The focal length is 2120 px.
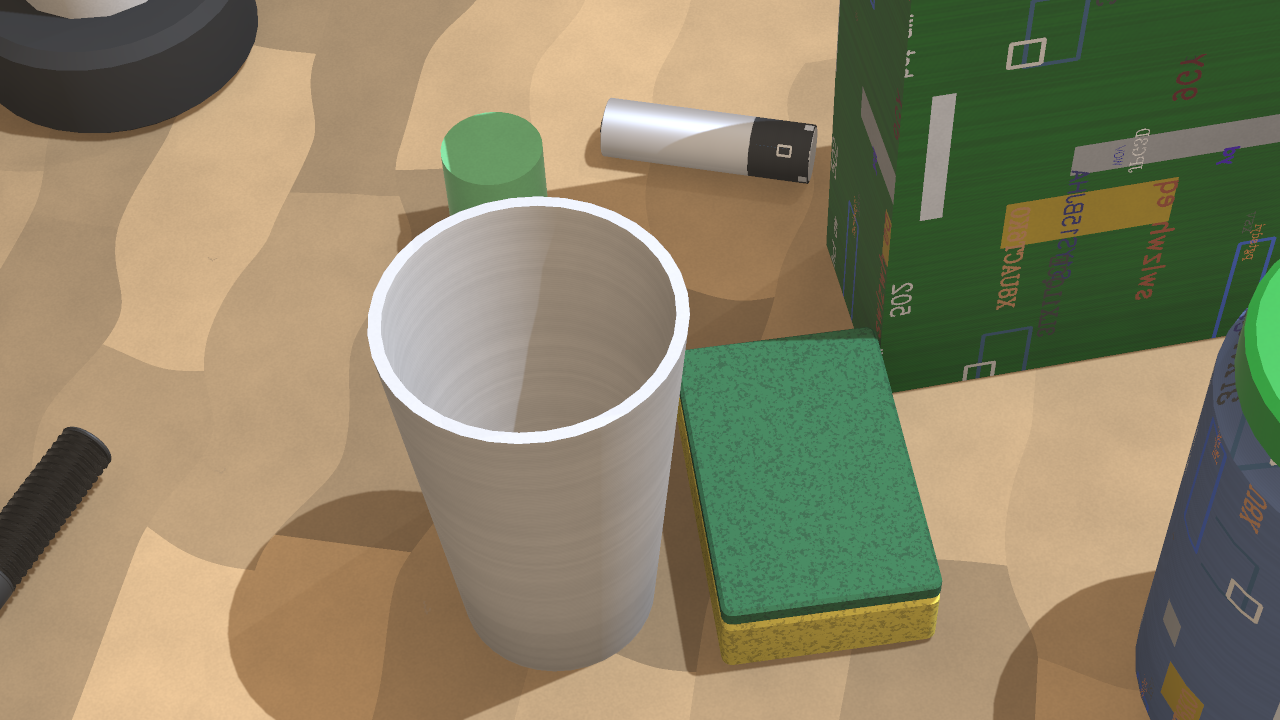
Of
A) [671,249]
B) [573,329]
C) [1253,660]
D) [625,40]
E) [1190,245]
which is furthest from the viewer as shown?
[625,40]

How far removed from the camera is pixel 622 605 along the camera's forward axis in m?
0.531

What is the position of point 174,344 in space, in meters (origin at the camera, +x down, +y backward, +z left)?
(-0.005, -0.621, 0.137)

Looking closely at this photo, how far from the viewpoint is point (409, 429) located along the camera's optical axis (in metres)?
0.471

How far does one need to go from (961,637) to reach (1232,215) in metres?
0.135

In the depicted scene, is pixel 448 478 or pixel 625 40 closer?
pixel 448 478

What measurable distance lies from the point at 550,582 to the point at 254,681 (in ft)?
0.309

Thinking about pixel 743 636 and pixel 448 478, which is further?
pixel 743 636

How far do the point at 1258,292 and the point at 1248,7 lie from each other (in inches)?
3.77

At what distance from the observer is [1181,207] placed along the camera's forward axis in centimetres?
56.1

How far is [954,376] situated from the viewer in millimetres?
600

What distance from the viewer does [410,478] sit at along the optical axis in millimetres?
588

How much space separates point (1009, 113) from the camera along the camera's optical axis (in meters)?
0.520

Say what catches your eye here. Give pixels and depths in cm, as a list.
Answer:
- bolt [47,502]: 56.5 cm
- battery [708,140]: 64.5 cm

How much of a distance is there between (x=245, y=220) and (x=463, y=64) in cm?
9.3

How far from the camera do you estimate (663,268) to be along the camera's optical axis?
1.585 ft

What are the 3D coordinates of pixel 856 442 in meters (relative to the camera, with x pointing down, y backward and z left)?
(0.022, -0.558, -0.057)

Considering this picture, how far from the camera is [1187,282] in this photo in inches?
23.09
